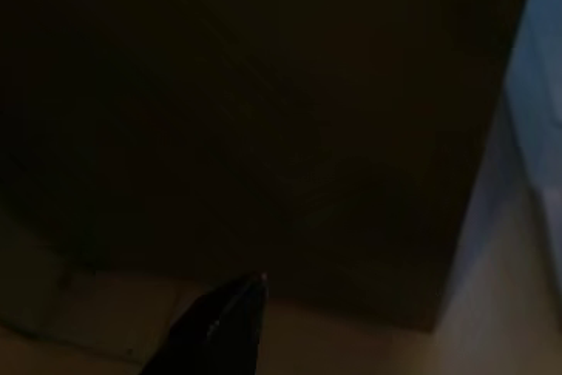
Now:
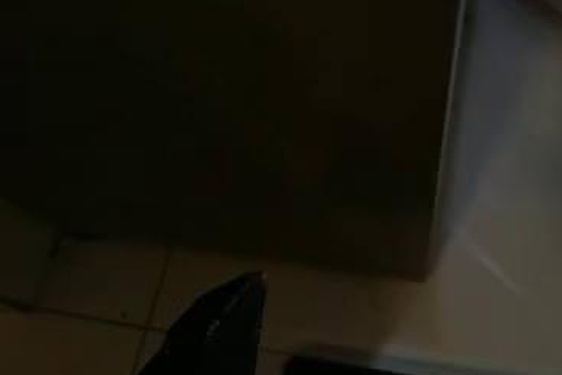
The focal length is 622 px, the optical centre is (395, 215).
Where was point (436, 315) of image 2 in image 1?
[438, 368]
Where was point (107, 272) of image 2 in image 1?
[115, 305]
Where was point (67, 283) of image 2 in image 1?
[74, 313]
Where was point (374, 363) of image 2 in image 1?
out of view
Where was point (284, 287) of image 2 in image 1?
[290, 331]
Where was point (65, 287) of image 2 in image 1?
[72, 318]
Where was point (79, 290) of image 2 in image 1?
[86, 322]
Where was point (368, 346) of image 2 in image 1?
out of view
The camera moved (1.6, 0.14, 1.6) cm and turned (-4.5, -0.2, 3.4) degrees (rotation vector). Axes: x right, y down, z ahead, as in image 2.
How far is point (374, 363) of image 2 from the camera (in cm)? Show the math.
Match in image 1: out of view, so can't triangulate
Estimated depth ~ 75.8 cm
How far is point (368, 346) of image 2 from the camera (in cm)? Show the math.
Match in image 1: out of view, so can't triangulate
Estimated depth ~ 76.7 cm
